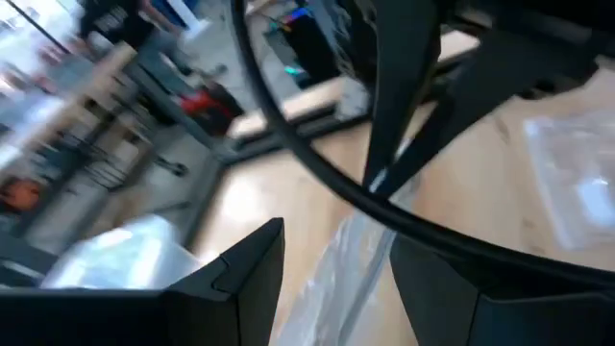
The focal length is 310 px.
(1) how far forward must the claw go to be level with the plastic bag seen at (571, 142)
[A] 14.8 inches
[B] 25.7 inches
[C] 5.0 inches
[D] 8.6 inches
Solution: [D] 8.6 inches
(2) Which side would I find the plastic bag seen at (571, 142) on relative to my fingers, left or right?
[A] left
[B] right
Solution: [B] right
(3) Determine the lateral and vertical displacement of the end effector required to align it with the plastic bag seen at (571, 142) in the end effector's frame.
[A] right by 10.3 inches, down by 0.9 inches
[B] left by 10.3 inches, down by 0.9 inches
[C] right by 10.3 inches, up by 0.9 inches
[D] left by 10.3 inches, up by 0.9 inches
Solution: [A] right by 10.3 inches, down by 0.9 inches
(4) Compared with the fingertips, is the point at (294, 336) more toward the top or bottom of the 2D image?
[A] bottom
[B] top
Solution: [A] bottom
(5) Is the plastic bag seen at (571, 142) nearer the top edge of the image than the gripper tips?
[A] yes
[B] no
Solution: [A] yes
